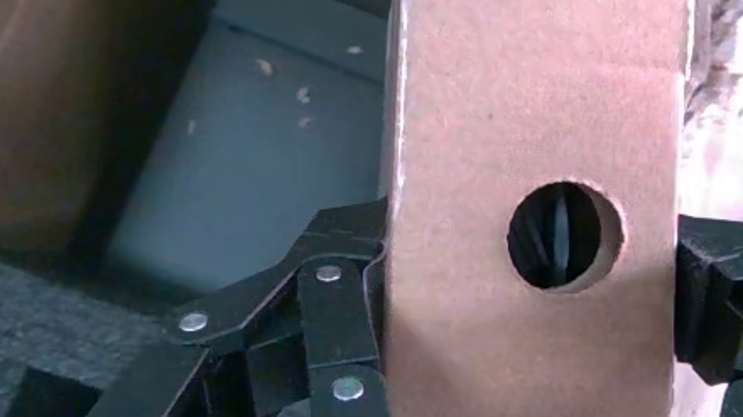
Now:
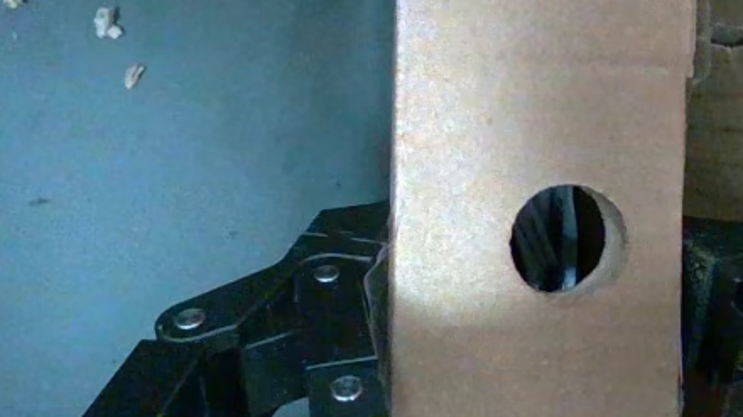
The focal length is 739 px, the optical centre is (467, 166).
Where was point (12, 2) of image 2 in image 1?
[268, 71]
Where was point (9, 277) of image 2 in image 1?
[213, 184]
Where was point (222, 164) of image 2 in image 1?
[325, 167]
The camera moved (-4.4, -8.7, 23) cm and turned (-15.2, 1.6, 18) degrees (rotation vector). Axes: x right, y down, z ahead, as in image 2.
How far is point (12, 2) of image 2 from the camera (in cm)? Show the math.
In image 1: (268, 71)
Lens distortion: small
Corrected for the turn = (268, 71) rotated by (15.2, -1.6, -18) degrees = (180, -62)
Shift in x = 180 - 12 = 168 px
Pixels from centre = 180 - 467 = -287 px
Depth = (focal length * move right - pixels from centre * move ahead) / shift = (739 * (-4.4) - (-287) * 23) / 168 = (-3251.6 - (-6601)) / 168 = 3349.4 / 168 = 19.9 cm
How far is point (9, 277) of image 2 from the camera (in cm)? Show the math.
In image 1: (213, 184)
Lens distortion: small
Corrected for the turn = (213, 184) rotated by (15.2, -1.6, -18) degrees = (173, 71)
Shift in y = 71 - 277 = -206 px
Pixels from centre = 71 - 166 = -95 px
Depth = (focal length * move down - pixels from centre * move ahead) / shift = (739 * (-8.7) - (-95) * 23) / (-206) = (-6429.3 - (-2185)) / (-206) = -4244.3 / (-206) = 20.6 cm
